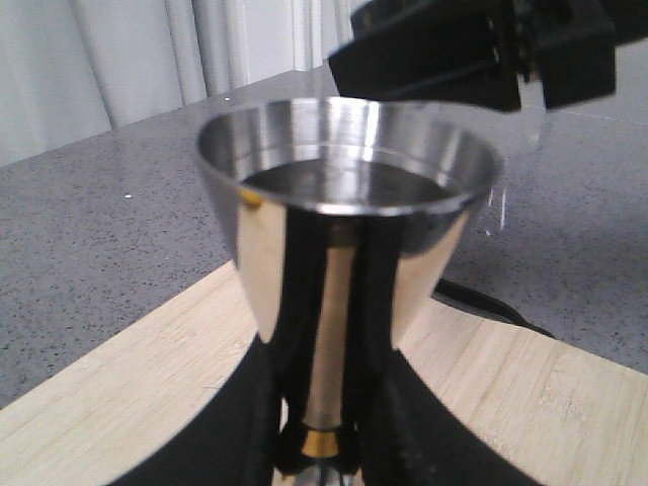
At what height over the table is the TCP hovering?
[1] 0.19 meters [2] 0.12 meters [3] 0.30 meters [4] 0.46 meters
[2]

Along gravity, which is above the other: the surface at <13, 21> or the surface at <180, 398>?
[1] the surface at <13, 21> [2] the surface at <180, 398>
[1]

